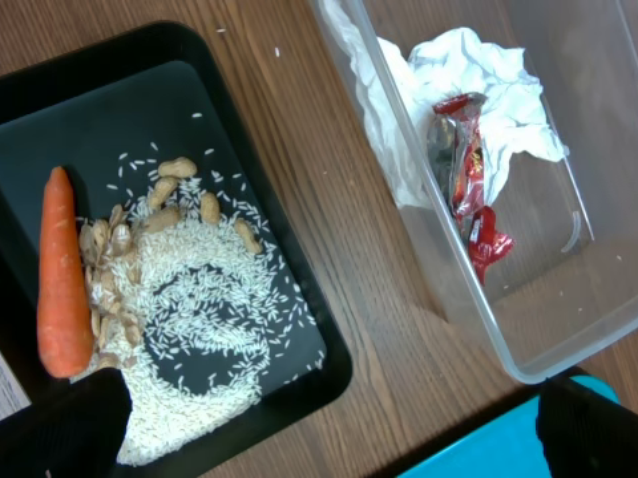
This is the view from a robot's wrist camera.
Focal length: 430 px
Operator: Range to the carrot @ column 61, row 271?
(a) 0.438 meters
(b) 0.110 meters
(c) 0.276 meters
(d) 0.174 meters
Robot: c
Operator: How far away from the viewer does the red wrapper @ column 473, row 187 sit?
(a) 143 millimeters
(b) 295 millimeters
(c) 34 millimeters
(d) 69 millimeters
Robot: b
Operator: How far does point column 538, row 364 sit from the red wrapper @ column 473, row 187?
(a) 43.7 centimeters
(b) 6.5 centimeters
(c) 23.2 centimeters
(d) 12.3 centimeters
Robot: d
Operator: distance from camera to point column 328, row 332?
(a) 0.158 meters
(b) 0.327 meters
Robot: b
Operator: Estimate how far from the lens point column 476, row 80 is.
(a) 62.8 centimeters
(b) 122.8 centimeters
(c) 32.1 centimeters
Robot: c
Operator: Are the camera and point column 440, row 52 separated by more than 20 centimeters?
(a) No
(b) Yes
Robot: b
